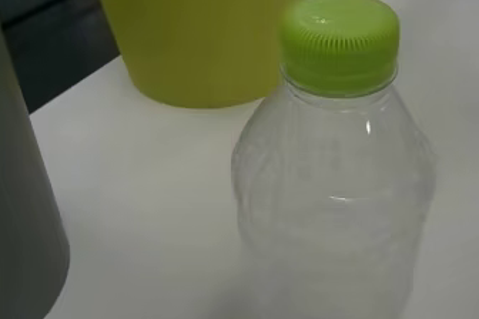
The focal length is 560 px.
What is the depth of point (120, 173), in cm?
41.1
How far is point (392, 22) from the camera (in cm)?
14.3
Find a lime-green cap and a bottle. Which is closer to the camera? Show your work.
Lime-green cap: pixel (335, 46), depth ≈ 13.7 cm
Bottle: pixel (332, 191), depth ≈ 15.9 cm
Comparison: 13.7 < 15.9
Answer: lime-green cap
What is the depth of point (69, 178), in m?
0.41
